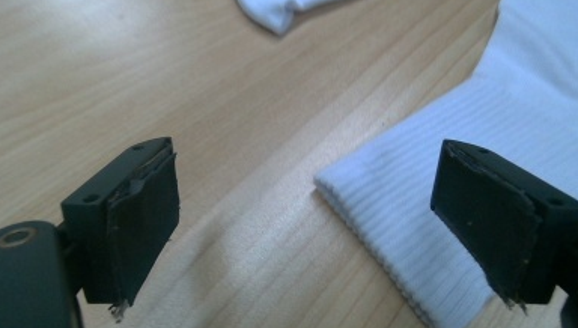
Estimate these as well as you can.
Q1. Camera-to-spot at pixel (209, 139) range (cm)?
A1. About 14.5 cm

Q2. What is the depth value of the spot at pixel (315, 152) (cm)?
A2. About 14.3 cm

Q3. Say the depth of the spot at pixel (357, 69). (in cm)
A3. About 16.5 cm

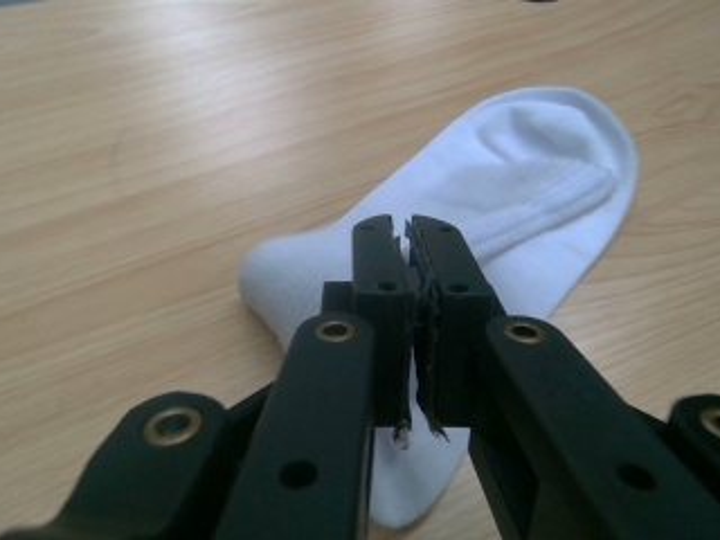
Q4. Camera-to-spot at pixel (361, 66) range (cm)?
A4. About 24.8 cm

Q5. What is the depth value of the spot at pixel (583, 345) (cm)?
A5. About 16.1 cm

Q6. Say the depth of the spot at pixel (703, 358). (in cm)
A6. About 16.0 cm

